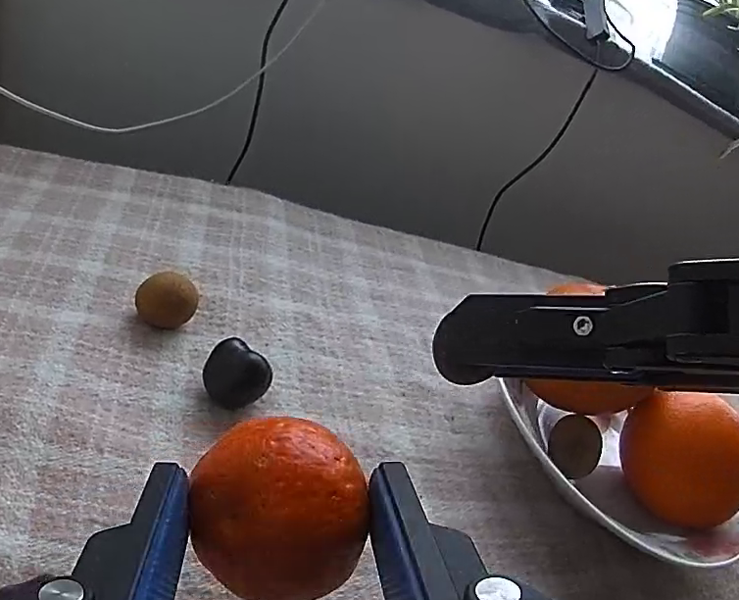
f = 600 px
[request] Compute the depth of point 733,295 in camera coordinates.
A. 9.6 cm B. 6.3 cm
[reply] A. 9.6 cm
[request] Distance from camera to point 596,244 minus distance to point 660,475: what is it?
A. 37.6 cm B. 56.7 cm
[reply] A. 37.6 cm
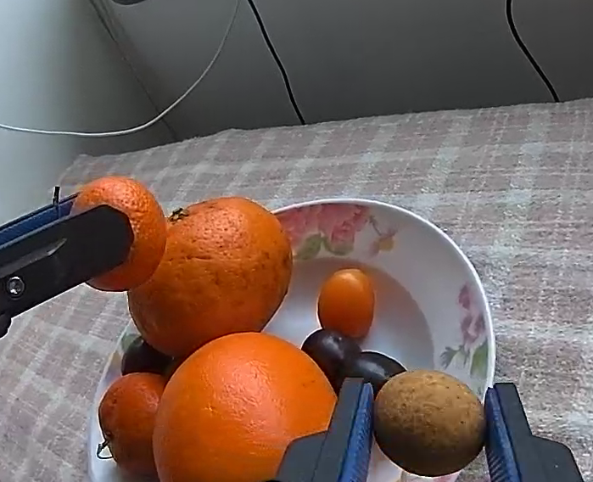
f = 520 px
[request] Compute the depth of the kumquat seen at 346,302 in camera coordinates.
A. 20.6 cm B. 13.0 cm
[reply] A. 20.6 cm
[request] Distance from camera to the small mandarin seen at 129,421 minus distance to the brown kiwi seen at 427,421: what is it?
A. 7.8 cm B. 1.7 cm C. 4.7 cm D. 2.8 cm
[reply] A. 7.8 cm
